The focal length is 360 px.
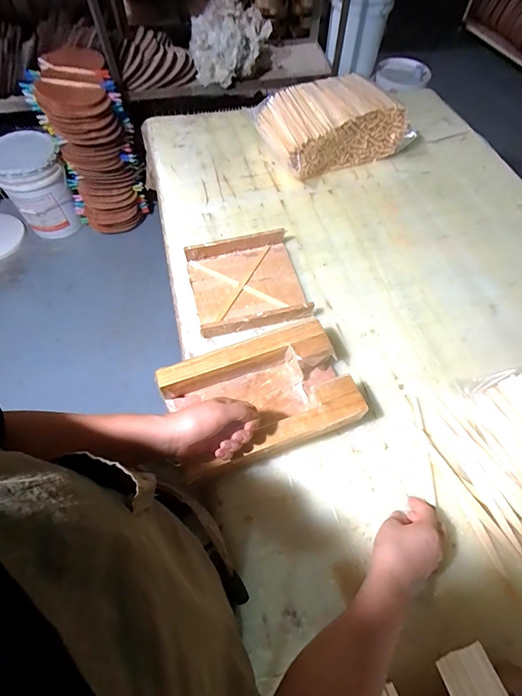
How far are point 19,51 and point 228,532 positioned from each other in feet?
5.817

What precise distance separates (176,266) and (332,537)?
1.794 feet

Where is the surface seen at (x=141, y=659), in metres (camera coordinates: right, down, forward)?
(-0.063, 0.164, 0.187)

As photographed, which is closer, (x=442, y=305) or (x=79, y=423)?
(x=79, y=423)

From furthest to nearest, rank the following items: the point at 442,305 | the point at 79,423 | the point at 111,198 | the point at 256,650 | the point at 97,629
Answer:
the point at 111,198 > the point at 442,305 > the point at 256,650 > the point at 79,423 > the point at 97,629

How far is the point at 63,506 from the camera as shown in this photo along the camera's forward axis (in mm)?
215

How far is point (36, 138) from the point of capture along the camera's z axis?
1480mm

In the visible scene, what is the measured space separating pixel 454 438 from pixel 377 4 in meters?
1.868

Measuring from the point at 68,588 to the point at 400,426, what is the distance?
49.0cm

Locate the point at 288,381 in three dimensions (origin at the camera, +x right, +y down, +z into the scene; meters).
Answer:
(0.045, 0.055, 0.577)

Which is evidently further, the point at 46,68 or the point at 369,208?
the point at 46,68

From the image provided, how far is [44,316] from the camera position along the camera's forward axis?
1699 millimetres

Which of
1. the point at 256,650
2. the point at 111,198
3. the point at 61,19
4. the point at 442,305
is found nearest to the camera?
the point at 256,650

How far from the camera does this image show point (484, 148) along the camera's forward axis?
35.31 inches

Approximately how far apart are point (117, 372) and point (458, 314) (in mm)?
1440

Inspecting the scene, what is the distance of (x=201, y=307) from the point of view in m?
0.662

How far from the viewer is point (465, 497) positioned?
0.509 m

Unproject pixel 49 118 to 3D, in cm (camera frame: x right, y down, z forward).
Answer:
(-78.0, -84.7, 130.9)

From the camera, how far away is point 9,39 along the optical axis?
1.251 metres

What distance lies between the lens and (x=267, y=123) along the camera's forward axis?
0.821 m

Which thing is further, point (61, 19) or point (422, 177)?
point (61, 19)

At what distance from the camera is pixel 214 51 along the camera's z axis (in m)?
1.371

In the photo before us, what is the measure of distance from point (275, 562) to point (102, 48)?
1.707 m
